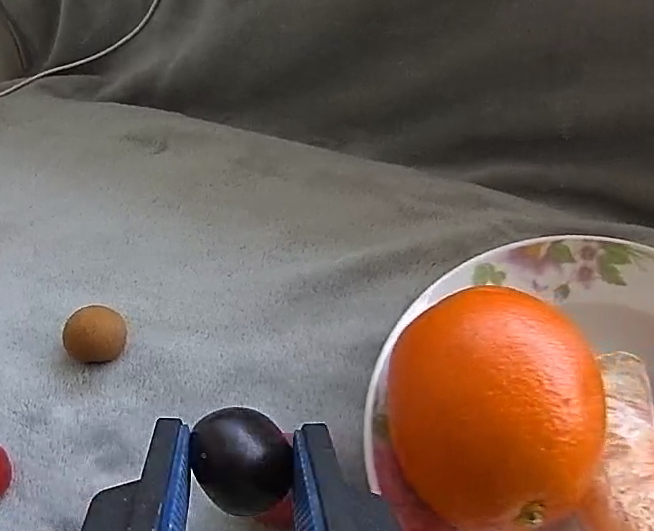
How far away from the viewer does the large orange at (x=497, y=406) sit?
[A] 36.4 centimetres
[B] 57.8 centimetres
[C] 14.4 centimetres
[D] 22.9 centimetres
C
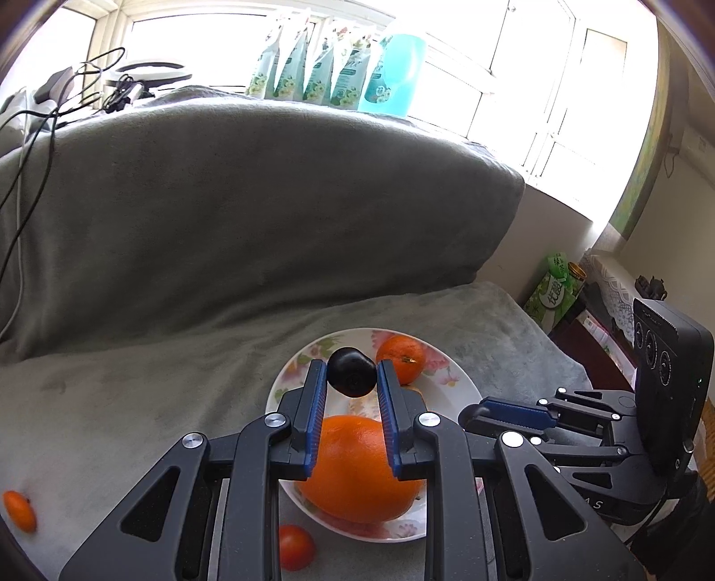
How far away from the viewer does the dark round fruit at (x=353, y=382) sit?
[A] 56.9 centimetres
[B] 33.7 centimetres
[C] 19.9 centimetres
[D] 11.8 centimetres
D
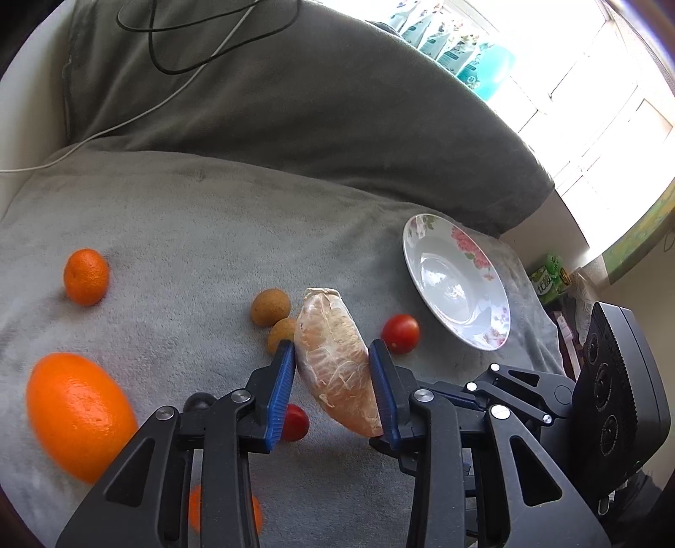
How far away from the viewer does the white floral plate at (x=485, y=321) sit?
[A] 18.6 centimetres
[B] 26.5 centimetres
B
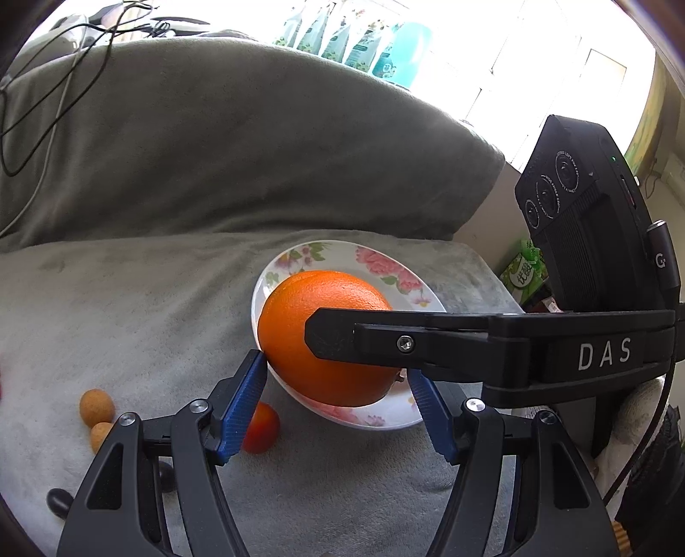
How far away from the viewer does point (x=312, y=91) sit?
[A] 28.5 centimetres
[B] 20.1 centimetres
B
